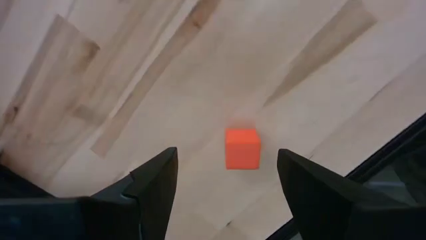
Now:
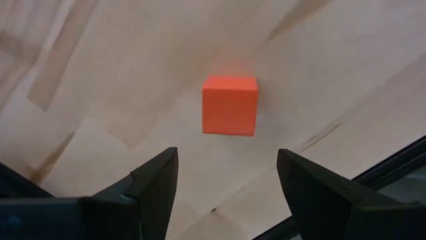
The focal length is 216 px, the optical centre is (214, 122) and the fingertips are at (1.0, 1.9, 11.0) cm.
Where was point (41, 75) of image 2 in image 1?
[104, 133]
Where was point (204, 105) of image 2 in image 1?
[226, 152]
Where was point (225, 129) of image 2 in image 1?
[242, 166]
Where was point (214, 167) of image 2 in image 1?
[229, 191]
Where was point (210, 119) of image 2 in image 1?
[231, 160]
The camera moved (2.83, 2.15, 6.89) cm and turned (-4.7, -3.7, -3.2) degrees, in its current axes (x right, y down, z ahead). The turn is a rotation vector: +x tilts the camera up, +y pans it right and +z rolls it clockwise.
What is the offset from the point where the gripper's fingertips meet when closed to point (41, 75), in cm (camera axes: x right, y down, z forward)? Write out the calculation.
Same point in image 1: (104, 133)
Lens distortion: small
Without the rotation = (104, 133) rotated by (4.7, 3.7, 3.2) degrees = (121, 110)
Parallax in x = 121 − 41 = 80 px
Pixels from centre = 121 − 214 = -93 px
Depth = (focal length × move right − pixels from centre × move ahead) / parallax = (216 × 2.83 − (-93) × 6.89) / 80 = (611.28 − (-640.77)) / 80 = 1252.05 / 80 = 15.7 cm
Right of the camera ≈ -12.8 cm
Down from the camera ≈ -3.4 cm
From the fingertips = (right, down, depth) − fingertips = (-12.8, -3.4, 15.7) − (1.0, 1.9, 11.0) = (-13.8, -5.3, 4.7) cm
Between the fingers? no
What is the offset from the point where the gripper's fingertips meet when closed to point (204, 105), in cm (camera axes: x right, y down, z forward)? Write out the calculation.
Same point in image 1: (226, 152)
Lens distortion: small
Without the rotation = (226, 152) rotated by (4.7, 3.7, 3.2) degrees = (239, 135)
Parallax in x = 239 − 204 = 35 px
Pixels from centre = 239 − 214 = 25 px
Depth = (focal length × move right − pixels from centre × move ahead) / parallax = (216 × 2.83 − 25 × 6.89) / 35 = (611.28 − 172.25) / 35 = 439.03 / 35 = 12.5 cm
Right of the camera = (x − centre x) × depth / focal length = (204 − 214) × 12.5 / 216 = -0.6 cm
Down from the camera = (y − centre y) × depth / focal length = (105 − 122) × 12.5 / 216 = -1.0 cm
From the fingertips = (right, down, depth) − fingertips = (-0.6, -1.0, 12.5) − (1.0, 1.9, 11.0) = (-1.6, -2.9, 1.5) cm
Between the fingers? no
